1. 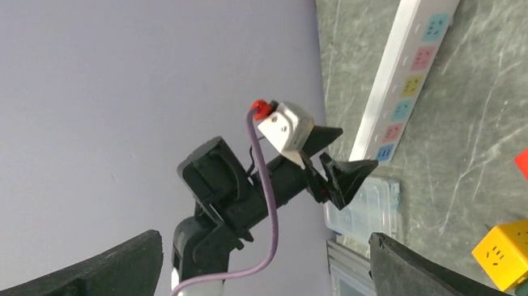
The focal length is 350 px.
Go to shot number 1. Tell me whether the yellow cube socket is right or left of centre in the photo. right
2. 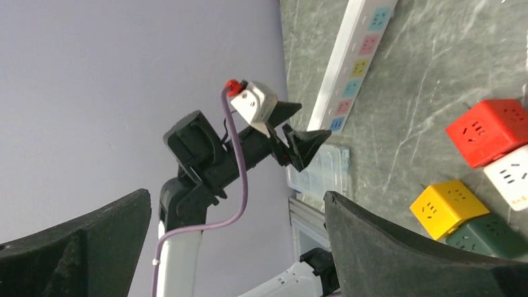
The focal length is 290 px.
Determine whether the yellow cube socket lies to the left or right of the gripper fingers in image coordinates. right
